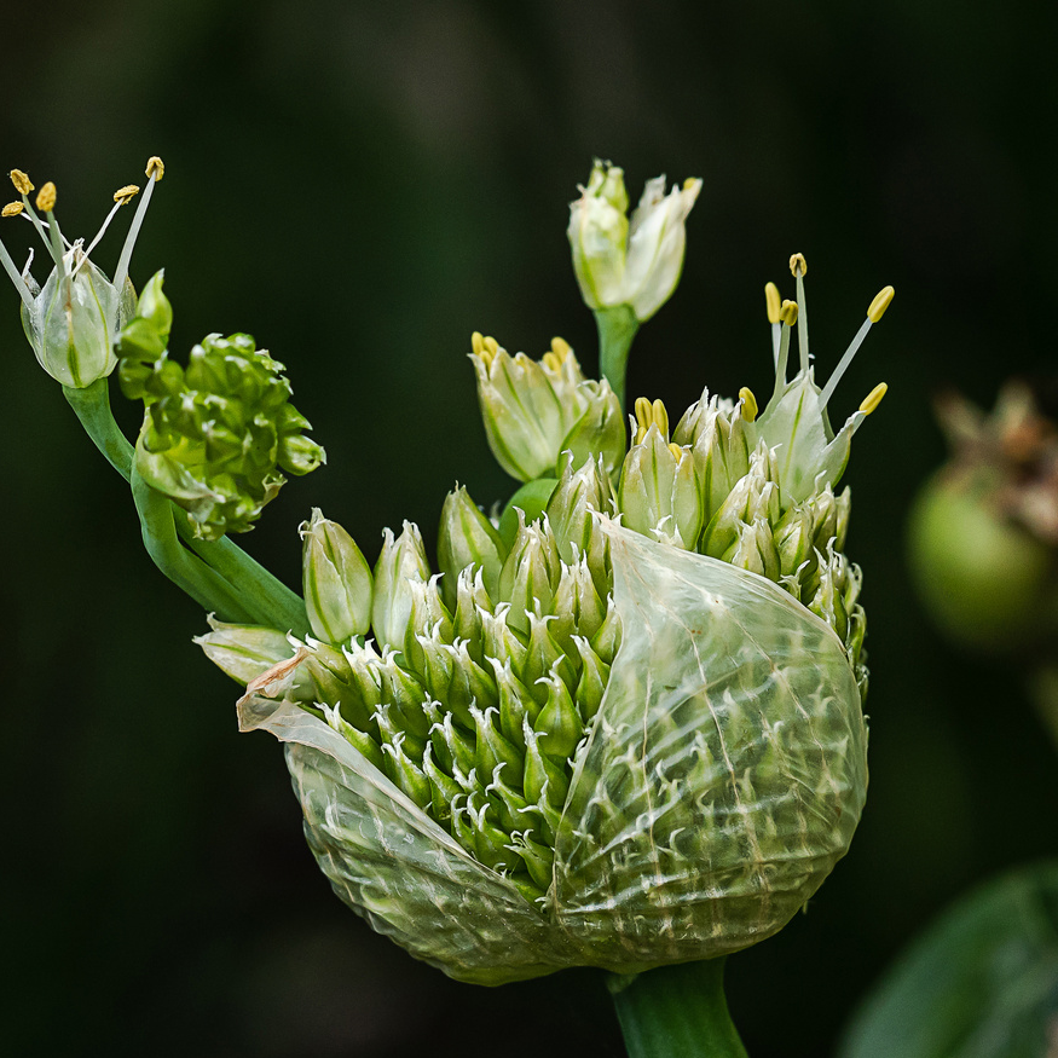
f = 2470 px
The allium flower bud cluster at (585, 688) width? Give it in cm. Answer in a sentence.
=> The allium flower bud cluster at (585, 688) is roughly 4.7 cm across.
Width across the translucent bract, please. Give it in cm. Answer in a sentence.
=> Width-wise, the translucent bract comes in at 3.4 cm.
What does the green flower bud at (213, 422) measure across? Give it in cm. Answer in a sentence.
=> Width-wise, the green flower bud at (213, 422) comes in at 1.1 cm.
